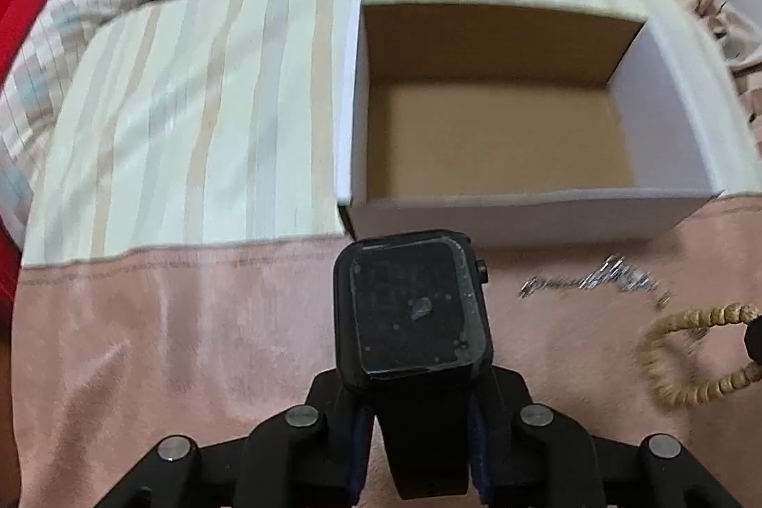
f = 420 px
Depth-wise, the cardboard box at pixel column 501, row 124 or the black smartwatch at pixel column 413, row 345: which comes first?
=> the black smartwatch
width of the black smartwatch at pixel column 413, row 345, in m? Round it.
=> 0.03m
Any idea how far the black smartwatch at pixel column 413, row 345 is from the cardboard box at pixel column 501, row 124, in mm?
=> 201mm
